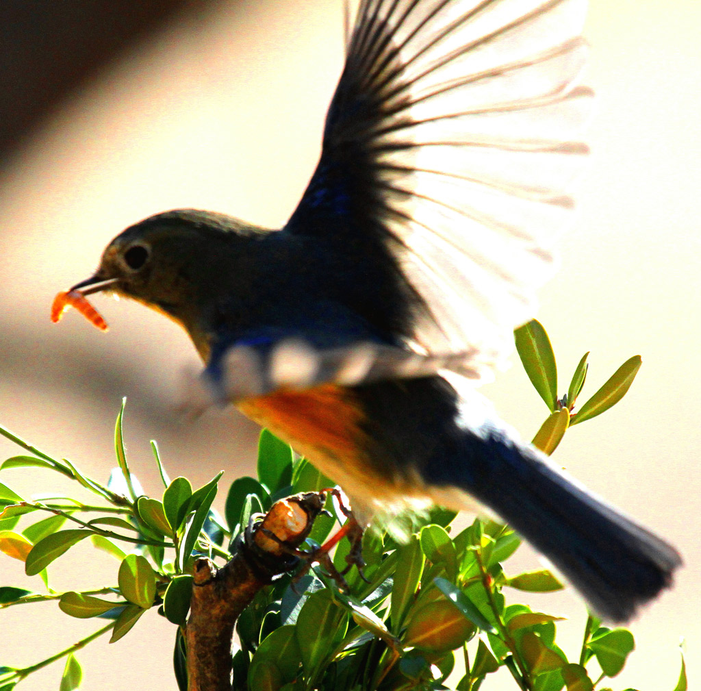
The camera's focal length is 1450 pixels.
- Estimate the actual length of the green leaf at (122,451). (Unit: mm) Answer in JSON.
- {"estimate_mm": 21}
